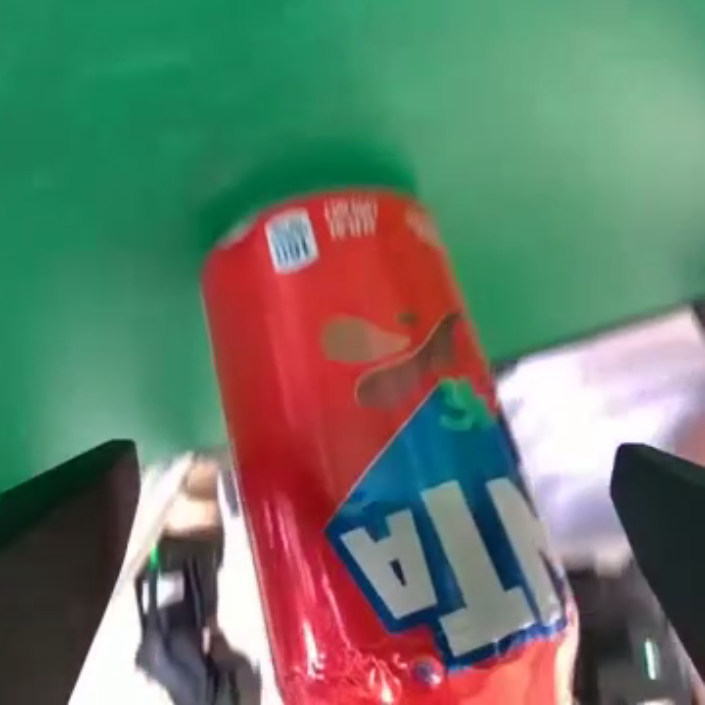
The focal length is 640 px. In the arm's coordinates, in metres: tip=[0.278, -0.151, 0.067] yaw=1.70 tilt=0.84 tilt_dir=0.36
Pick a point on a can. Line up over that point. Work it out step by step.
Can: at (373, 441)
Spot straight below the gripper: (280, 144)
Offset right in the image ≈ 0.002 m
Offset up in the image ≈ -0.014 m
Image right, in the arm's axes = (cos(yaw), sin(yaw)) = (cos(1.70), sin(1.70)) = (-0.129, 0.992)
Image up, in the arm's axes = (-sin(yaw), cos(yaw)) = (-0.992, -0.129)
Move = offset right * image right + offset up * image up = 0.002 * (-0.129, 0.992) + (-0.014) * (-0.992, -0.129) = (0.014, 0.004) m
Goal = tip + move = (0.278, -0.151) + (0.014, 0.004) = (0.292, -0.147) m
Length of the move = sqrt(0.014^2 + 0.004^2) = 0.015 m
Lined up before the move (within 0.02 m)? 0.015 < 0.02, so yes
